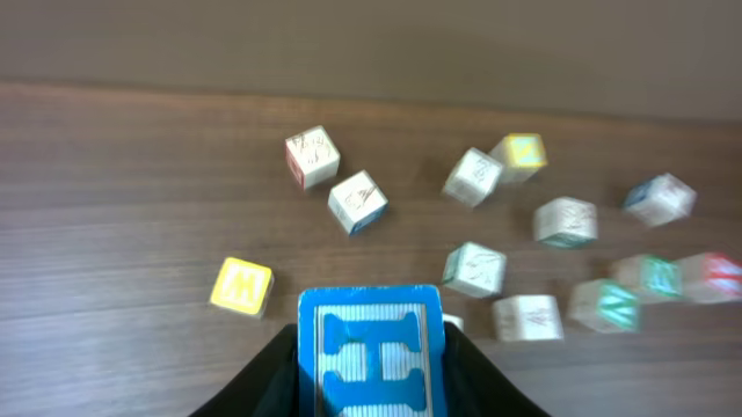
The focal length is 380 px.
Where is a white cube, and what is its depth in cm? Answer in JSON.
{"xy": [356, 203], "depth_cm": 27.1}
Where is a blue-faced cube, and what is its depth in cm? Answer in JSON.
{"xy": [661, 200], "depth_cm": 32.0}
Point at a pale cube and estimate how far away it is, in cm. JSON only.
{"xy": [475, 174], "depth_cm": 29.5}
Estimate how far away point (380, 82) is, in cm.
32.9
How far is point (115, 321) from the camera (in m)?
0.24
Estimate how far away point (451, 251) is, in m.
0.30
